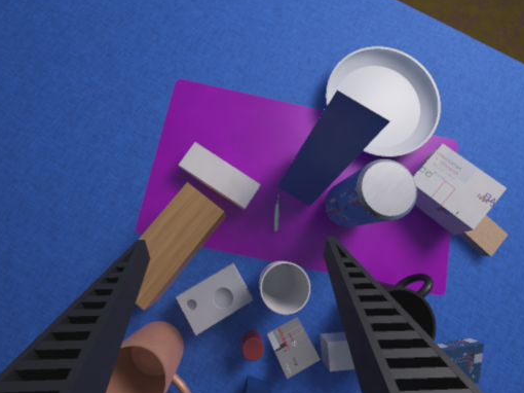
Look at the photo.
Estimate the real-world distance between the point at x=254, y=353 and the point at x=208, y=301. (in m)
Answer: roughly 0.084 meters
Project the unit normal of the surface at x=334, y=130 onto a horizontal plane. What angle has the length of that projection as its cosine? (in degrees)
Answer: roughly 20 degrees
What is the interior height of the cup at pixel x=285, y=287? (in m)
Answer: roughly 0.070 meters
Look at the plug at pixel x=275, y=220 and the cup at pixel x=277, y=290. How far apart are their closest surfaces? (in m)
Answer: roughly 0.043 meters
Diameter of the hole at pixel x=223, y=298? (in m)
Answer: roughly 0.026 meters
